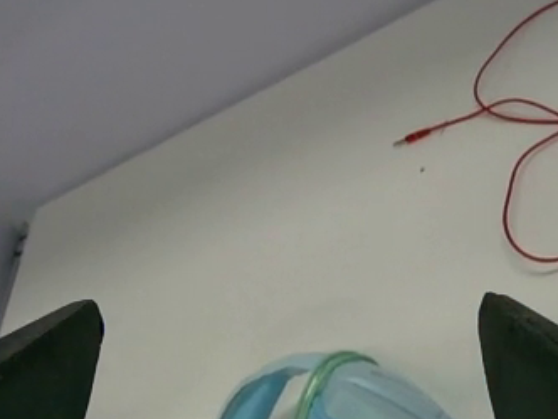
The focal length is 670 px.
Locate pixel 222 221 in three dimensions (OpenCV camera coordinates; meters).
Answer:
(-0.061, 0.013, 0.736)

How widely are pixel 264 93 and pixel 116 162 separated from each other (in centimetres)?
25.4

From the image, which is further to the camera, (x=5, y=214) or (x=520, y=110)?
(x=5, y=214)

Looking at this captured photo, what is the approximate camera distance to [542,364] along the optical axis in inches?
4.26

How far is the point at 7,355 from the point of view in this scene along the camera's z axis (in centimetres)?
10.9

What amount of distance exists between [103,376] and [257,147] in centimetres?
30.4

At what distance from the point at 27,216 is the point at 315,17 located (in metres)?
0.563

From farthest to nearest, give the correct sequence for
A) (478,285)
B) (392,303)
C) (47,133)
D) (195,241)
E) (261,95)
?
1. (47,133)
2. (261,95)
3. (195,241)
4. (392,303)
5. (478,285)

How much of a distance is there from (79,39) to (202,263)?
30.3 cm

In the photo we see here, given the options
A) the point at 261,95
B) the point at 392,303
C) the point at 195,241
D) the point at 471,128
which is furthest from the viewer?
the point at 261,95

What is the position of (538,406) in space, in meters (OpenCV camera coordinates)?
(0.044, 0.034, 0.110)

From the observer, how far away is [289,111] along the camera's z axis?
771 mm

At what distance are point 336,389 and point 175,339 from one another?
296mm

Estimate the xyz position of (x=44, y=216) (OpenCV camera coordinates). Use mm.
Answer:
(-346, 10, 997)

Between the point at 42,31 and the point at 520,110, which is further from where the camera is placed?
the point at 42,31

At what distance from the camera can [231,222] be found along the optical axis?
725 millimetres

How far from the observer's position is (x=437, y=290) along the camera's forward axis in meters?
0.523

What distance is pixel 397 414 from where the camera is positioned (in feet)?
1.303

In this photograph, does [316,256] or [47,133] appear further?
[47,133]

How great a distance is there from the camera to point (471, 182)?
56.0cm

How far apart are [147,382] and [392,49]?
1.425 feet

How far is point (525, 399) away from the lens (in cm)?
11.6

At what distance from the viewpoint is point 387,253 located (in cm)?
57.5
